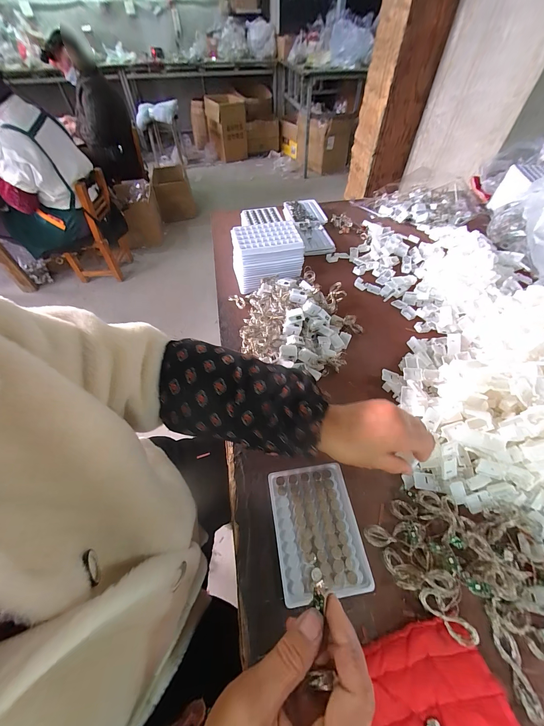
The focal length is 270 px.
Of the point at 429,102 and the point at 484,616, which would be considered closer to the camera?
the point at 484,616

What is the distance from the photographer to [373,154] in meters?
1.193

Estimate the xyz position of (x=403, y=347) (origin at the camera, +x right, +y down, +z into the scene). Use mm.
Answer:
(235, -28, 474)

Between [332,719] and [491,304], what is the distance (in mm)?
574

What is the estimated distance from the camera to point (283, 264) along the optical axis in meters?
0.530

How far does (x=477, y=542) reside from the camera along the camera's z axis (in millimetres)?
281

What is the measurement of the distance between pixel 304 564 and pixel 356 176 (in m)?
1.550

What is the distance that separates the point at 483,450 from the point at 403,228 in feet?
2.034

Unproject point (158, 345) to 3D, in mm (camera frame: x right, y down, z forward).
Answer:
(-123, -19, 288)

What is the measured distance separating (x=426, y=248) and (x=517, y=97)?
1.901 ft

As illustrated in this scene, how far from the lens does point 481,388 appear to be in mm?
347

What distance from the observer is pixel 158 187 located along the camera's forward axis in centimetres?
201.2

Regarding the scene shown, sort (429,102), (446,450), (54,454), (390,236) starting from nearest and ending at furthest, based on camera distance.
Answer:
(54,454)
(446,450)
(390,236)
(429,102)

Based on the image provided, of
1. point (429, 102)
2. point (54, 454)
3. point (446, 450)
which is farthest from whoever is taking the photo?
point (429, 102)

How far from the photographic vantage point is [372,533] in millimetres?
301

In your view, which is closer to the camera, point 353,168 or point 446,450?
point 446,450

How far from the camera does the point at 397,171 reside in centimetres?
130.7

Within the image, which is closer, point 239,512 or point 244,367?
point 244,367

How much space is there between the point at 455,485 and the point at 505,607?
11.2cm

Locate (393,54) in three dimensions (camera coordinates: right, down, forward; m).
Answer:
(0.434, -1.103, 0.955)

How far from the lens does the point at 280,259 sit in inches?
20.47

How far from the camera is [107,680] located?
0.588ft

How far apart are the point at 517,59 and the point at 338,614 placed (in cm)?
134.4
